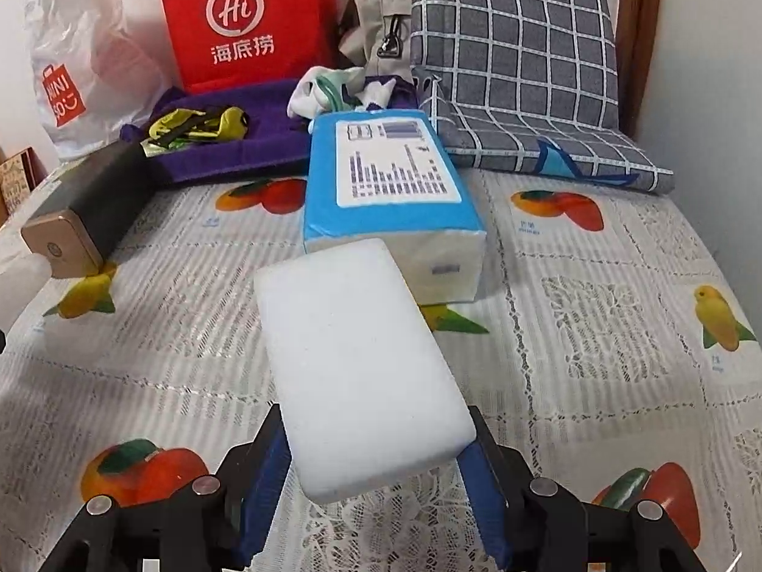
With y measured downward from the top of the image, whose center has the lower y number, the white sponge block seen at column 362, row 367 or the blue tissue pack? the blue tissue pack
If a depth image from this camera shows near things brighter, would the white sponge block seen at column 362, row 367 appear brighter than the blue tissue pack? yes
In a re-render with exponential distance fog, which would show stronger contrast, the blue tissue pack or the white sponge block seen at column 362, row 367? the white sponge block
